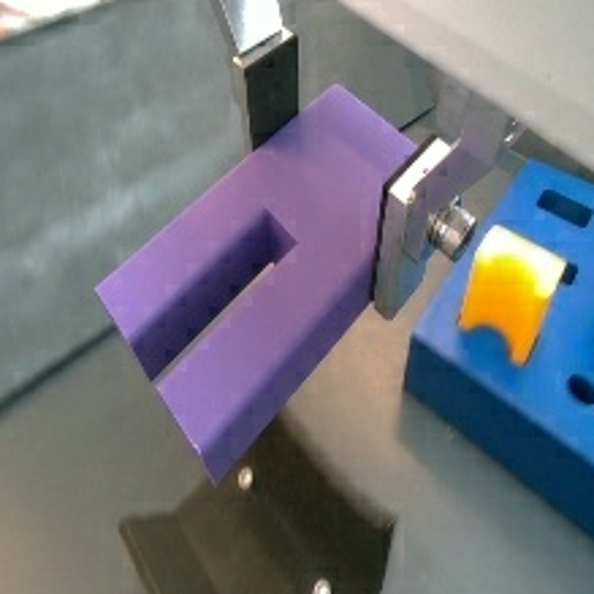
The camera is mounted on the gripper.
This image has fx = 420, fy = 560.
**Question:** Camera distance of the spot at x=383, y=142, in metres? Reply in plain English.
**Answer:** Relative to the camera, the spot at x=383, y=142 sits at a depth of 0.14 metres.

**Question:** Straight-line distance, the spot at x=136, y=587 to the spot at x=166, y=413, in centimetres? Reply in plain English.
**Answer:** Measured point to point, the spot at x=136, y=587 and the spot at x=166, y=413 are 10 centimetres apart.

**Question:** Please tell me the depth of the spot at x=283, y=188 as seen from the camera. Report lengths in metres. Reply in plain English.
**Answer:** The camera is separated from the spot at x=283, y=188 by 0.14 metres.

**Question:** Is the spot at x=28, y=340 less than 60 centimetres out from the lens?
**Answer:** yes

